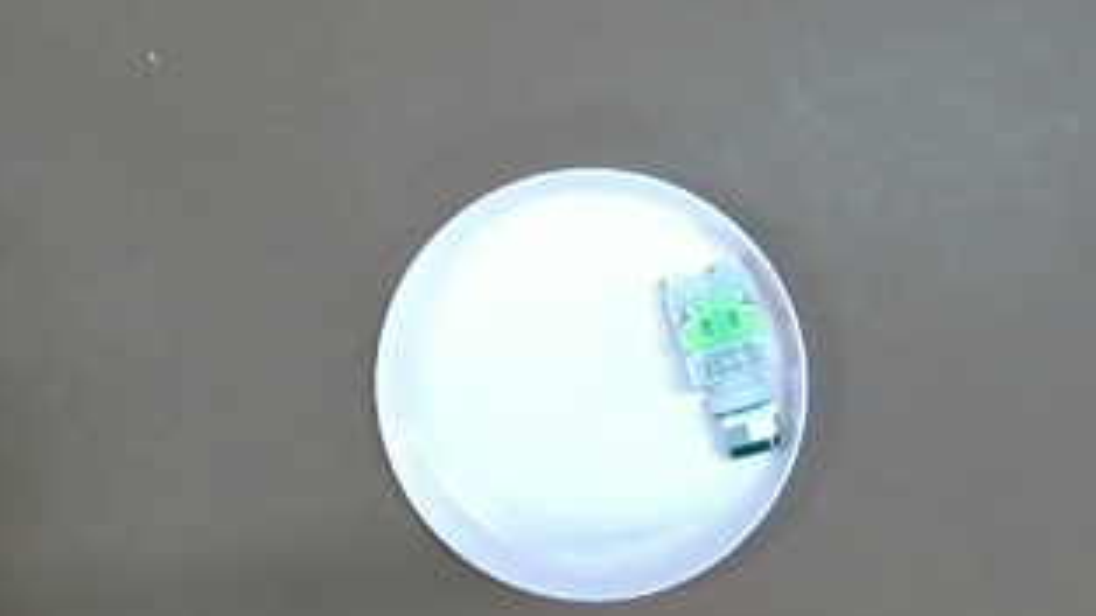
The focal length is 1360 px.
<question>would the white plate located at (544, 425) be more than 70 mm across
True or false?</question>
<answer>True.</answer>
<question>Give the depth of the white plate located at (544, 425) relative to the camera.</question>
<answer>595 mm.</answer>
